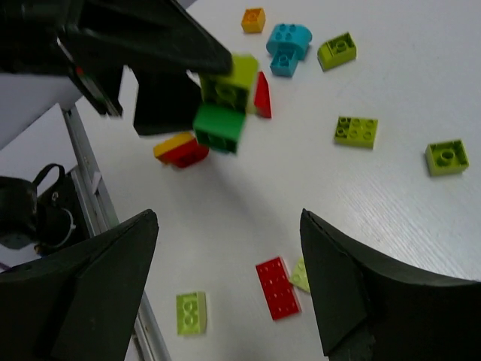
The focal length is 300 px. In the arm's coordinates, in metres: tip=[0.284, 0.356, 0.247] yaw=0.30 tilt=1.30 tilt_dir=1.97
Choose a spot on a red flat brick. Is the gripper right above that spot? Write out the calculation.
Red flat brick: pixel (277, 288)
Going straight down, the gripper lands at: (302, 270)
Error right in the image ≈ -0.027 m
Error up in the image ≈ -0.021 m
Image right, in the arm's axes = (cos(yaw), sin(yaw)) = (cos(0.30), sin(0.30)) = (0.955, 0.296)
Image up, in the arm's axes = (-sin(yaw), cos(yaw)) = (-0.296, 0.955)
Move = error right * image right + error up * image up = -0.027 * (0.955, 0.296) + (-0.021) * (-0.296, 0.955) = (-0.020, -0.028) m
Target = tip + move = (0.284, 0.356) + (-0.020, -0.028) = (0.264, 0.328) m
Distance to move = sqrt((-0.020)^2 + (-0.028)^2) = 0.034 m
Lined up (within 0.02 m)? 0.034 >= 0.02, so no
